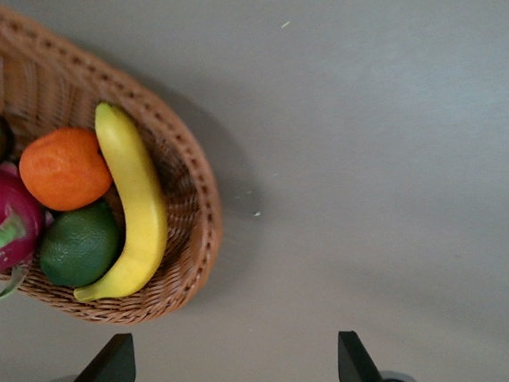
In the gripper frame, where vertically is the green fruit at <79, 247> compared with the gripper's line of pointing? Report lengths in m. No need to be exact.
Answer:
0.01 m up in the wrist view.
wrist view, fingers at the basket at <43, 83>, up or down?
Answer:
I'd say up.
Question for the scene: gripper goes 0.4 m ahead in its facing direction — is the basket still beyond it? True or false?
Answer:
false
Is the basket on the left or right of the gripper as seen in the photo?
Answer:
Left, no doubt.
For the hand to aim right at the banana, up or down according to its camera?
Answer:
Head up to aim at the banana.
